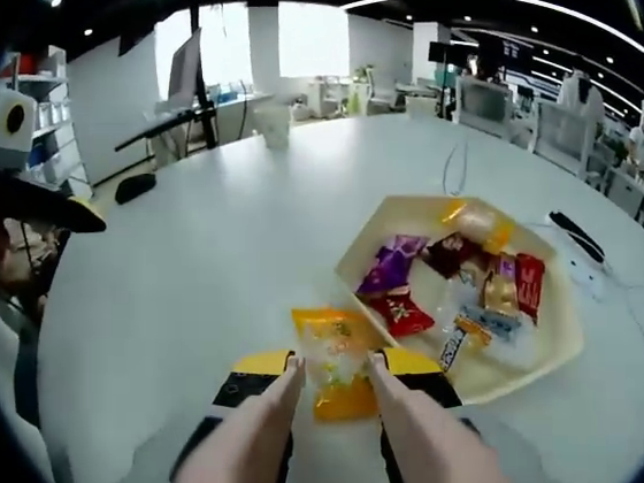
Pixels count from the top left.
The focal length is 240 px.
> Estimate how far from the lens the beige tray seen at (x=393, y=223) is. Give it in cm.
22.3
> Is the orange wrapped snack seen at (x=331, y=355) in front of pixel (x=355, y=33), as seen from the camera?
yes
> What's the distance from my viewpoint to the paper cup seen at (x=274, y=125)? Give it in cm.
45.8
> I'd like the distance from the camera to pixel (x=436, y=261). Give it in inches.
7.3
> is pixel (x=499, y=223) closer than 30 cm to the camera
yes
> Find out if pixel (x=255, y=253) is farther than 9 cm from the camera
yes
